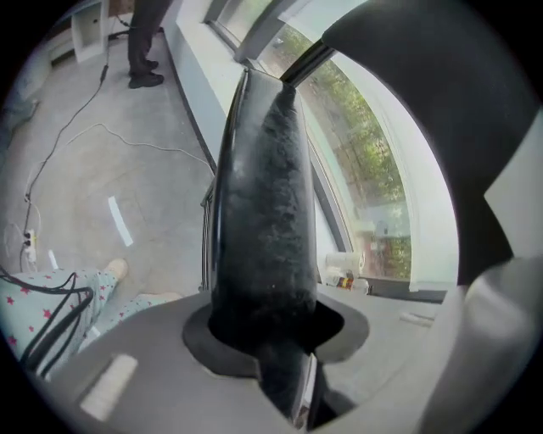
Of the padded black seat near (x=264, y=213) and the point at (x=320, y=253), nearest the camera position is the padded black seat near (x=264, y=213).
